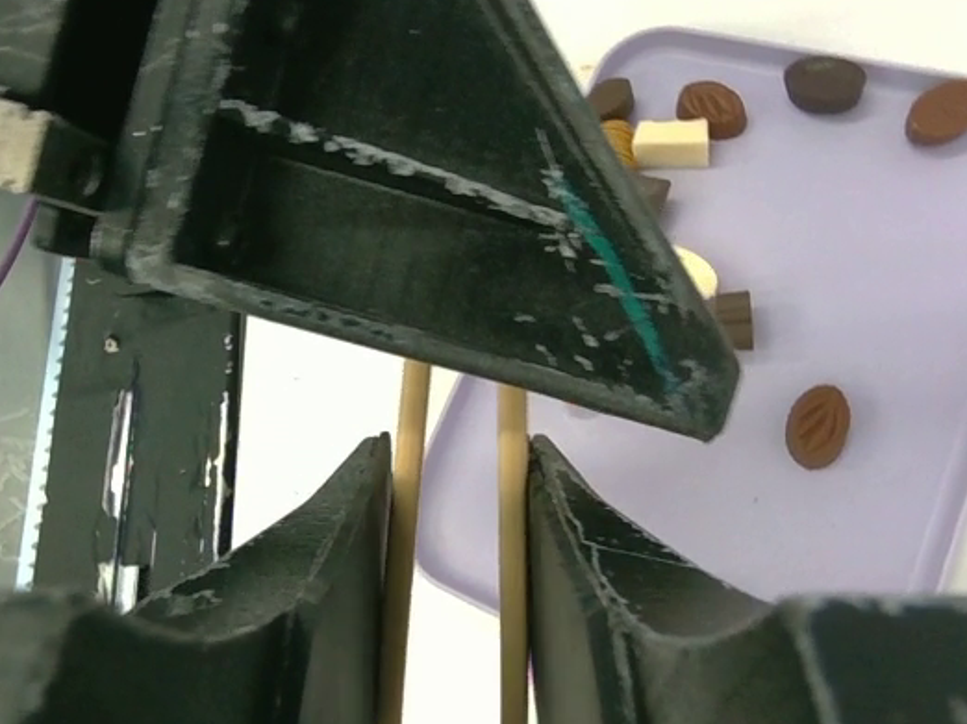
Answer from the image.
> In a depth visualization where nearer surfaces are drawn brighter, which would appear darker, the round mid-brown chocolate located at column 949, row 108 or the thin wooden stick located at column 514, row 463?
The round mid-brown chocolate.
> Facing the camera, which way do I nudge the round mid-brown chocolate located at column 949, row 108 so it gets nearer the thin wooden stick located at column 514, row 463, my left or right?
Right.
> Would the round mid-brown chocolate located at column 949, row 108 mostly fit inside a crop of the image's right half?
Yes.
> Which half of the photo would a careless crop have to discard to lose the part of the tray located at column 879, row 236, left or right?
Right.
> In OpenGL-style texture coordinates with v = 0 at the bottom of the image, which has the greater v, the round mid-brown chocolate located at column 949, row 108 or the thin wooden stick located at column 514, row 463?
The round mid-brown chocolate.
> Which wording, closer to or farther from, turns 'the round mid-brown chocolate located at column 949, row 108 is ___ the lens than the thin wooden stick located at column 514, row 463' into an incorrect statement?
Closer to.
